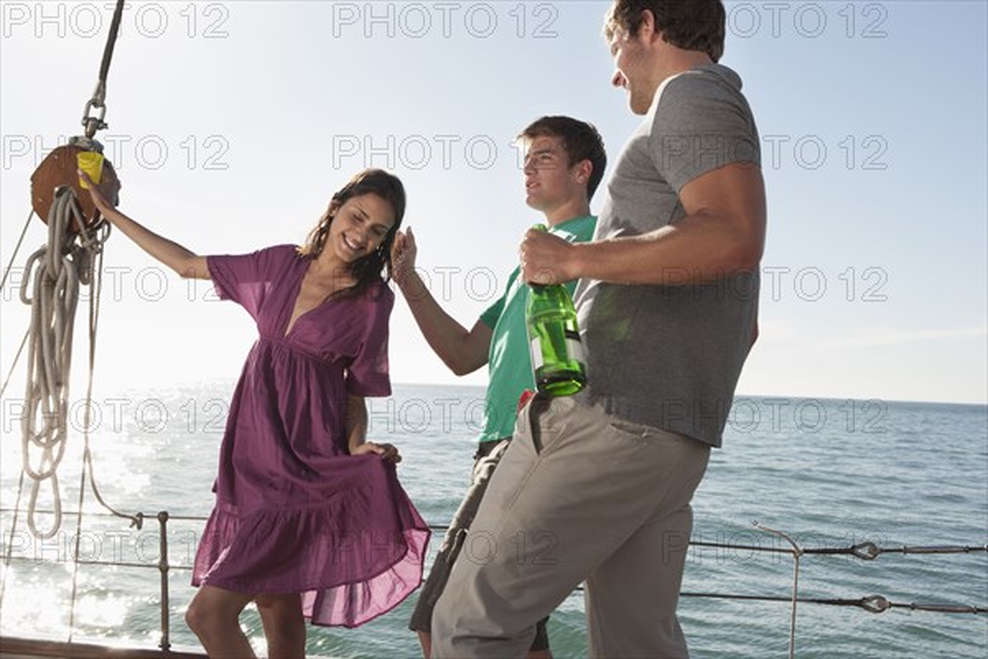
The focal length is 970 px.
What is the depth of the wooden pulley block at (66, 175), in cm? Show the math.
Endpoints: (88, 147), (88, 226)
Real size: about 19.4 cm
Size in the image = 226 - 147 = 79 px
Depth = focal length * real size / size in the image = 970 * 19.4 / 79 = 238.2 cm
